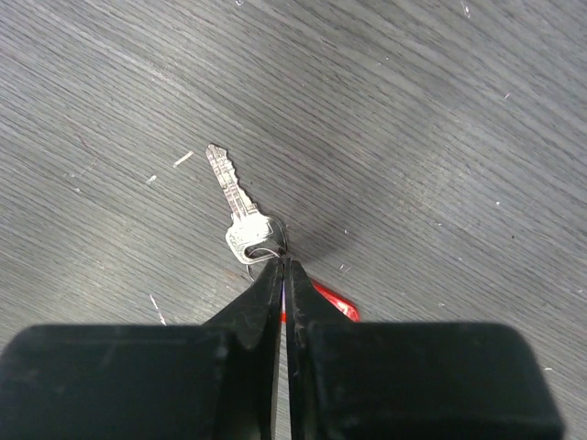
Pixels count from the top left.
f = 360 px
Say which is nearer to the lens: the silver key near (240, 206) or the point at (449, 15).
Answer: the point at (449, 15)
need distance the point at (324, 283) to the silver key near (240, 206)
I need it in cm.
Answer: 4.9cm
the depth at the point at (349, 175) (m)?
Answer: 0.134m
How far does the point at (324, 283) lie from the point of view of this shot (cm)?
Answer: 15.7cm
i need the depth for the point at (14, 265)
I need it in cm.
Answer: 17.8cm
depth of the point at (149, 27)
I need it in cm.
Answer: 12.0cm
